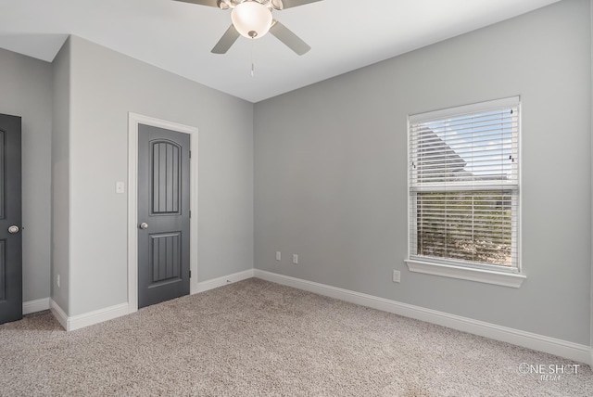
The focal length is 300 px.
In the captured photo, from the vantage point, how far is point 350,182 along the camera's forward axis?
3383 millimetres

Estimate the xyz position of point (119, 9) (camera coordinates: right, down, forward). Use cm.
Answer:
(-137, -146, 230)

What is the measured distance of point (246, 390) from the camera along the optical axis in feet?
6.06

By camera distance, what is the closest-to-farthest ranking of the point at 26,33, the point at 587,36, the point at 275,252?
the point at 587,36, the point at 26,33, the point at 275,252

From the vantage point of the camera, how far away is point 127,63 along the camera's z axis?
9.98 feet

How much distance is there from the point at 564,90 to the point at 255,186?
3.50 m

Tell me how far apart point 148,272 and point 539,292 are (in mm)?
3619

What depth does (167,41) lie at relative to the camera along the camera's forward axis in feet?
9.05

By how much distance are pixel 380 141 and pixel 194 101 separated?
2302 mm

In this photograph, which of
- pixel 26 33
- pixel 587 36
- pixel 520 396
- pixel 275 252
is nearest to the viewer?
pixel 520 396

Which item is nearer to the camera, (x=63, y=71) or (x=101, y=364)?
(x=101, y=364)

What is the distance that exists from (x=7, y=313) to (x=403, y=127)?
4184mm

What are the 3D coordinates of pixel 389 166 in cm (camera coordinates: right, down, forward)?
(96, -33, 308)

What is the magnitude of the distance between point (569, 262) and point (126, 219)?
12.6 feet

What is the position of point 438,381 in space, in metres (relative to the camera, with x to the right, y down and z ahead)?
(0.92, 1.19, 1.93)

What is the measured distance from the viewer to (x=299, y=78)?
3566 mm

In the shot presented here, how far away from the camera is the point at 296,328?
8.86 ft

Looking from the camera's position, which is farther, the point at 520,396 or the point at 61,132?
the point at 61,132

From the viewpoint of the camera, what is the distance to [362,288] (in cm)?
329

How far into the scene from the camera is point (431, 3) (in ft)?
7.25

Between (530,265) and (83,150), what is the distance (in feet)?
12.9

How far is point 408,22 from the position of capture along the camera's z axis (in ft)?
8.05

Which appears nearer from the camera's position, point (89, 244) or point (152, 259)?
point (89, 244)
